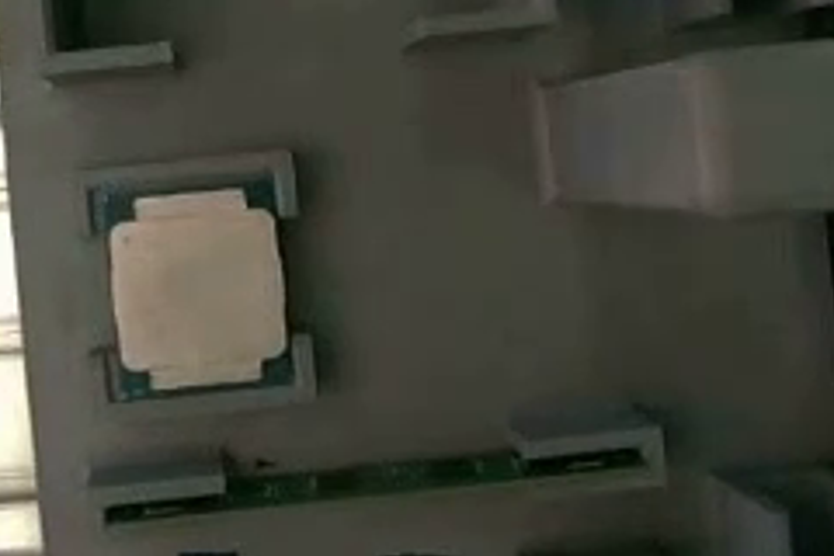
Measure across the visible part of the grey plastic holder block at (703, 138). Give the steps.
True size ~ 2.7 cm
Edges: (698, 56), (708, 212)
Size in the image = sqrt((708 - 698)**2 + (212 - 56)**2) = 156 px
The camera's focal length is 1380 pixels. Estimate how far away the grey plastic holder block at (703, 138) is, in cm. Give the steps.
Depth = focal length * true size / size in the image = 1380 * 2.7 / 156 = 23.9 cm
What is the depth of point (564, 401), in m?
0.366
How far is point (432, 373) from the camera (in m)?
0.365
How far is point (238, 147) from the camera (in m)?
0.365
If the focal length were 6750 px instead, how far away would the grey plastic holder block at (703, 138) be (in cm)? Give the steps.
Depth = focal length * true size / size in the image = 6750 * 2.7 / 156 = 116.8 cm
